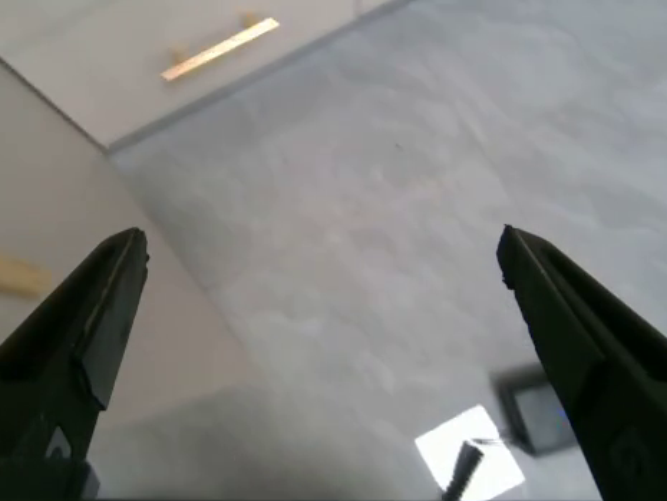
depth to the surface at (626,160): 69.1 cm
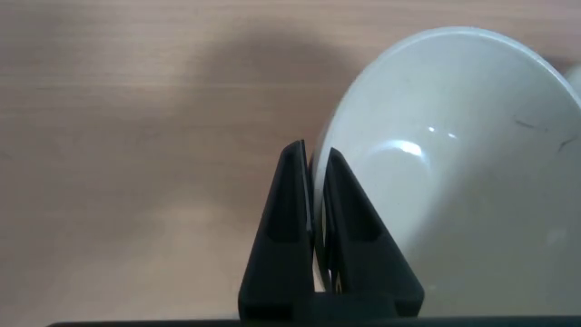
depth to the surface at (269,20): 23.8 cm
